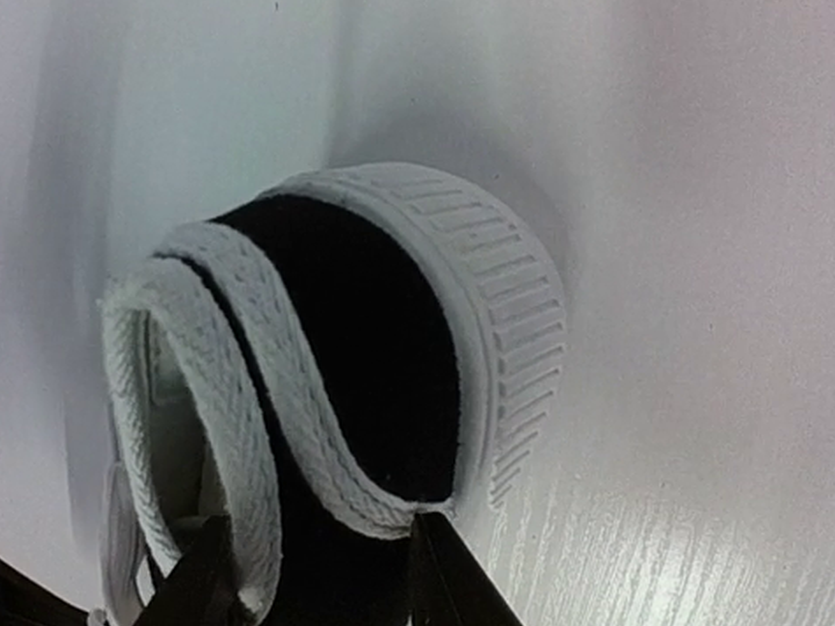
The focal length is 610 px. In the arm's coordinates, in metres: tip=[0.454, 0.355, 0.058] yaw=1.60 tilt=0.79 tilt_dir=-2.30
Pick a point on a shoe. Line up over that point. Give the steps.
Shoe: pixel (361, 338)
Going straight down, the gripper lands at: (326, 541)
Gap right in the picture ≈ 0.007 m
Gap up in the picture ≈ 0.036 m
Picture right, in the arm's axes = (cos(yaw), sin(yaw)) = (cos(1.60), sin(1.60)) = (-0.029, 1.000)
Picture up, in the arm's axes = (-sin(yaw), cos(yaw)) = (-1.000, -0.029)
Move = gap right × picture right + gap up × picture up = 0.007 × (-0.029, 1.000) + 0.036 × (-1.000, -0.029) = (-0.036, 0.006) m
Target = tip + move = (0.454, 0.355) + (-0.036, 0.006) = (0.418, 0.361) m
Length of the move = √((-0.036)² + 0.006²) = 0.036 m
Already lined up (within 0.02 m)? 0.036 ≥ 0.02, so no
